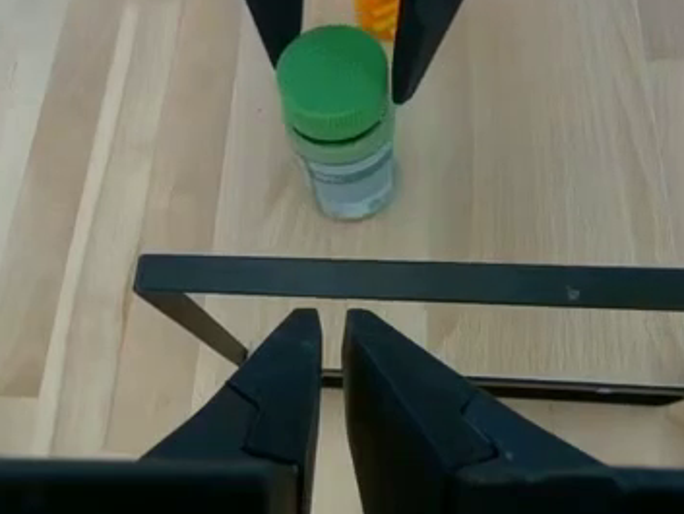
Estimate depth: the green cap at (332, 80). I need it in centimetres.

The camera is 23.9 centimetres from the green cap at (332, 80).

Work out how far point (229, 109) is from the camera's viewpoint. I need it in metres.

It's about 0.408 metres away.

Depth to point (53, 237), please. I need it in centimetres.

Estimated at 38.8 centimetres.

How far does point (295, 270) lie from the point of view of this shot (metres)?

Roughly 0.178 metres from the viewpoint.

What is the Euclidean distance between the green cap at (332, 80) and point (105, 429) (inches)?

Straight line: 9.2 inches.

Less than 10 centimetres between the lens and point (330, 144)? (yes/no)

no

